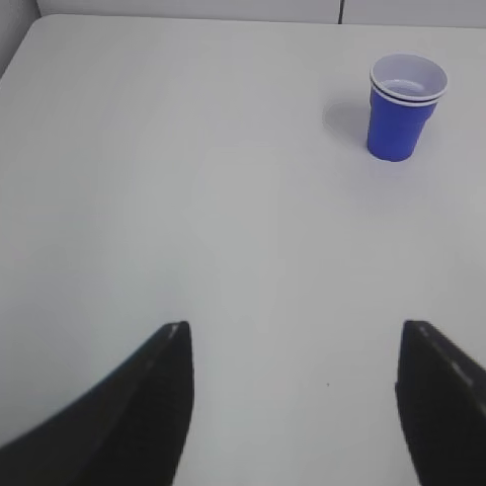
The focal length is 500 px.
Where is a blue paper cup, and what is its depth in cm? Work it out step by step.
Position in the image: (405, 105)
Endpoints: (405, 159), (409, 53)
Span in the image = sqrt((409 - 405)^2 + (159 - 53)^2) = 106 px
Physical span ≈ 10.1 cm
Distance from the camera = focal length * physical span / span in the image = 500 * 10.1 / 106 = 47.6 cm
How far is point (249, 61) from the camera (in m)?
0.62
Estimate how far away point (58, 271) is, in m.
0.42
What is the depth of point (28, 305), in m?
0.40
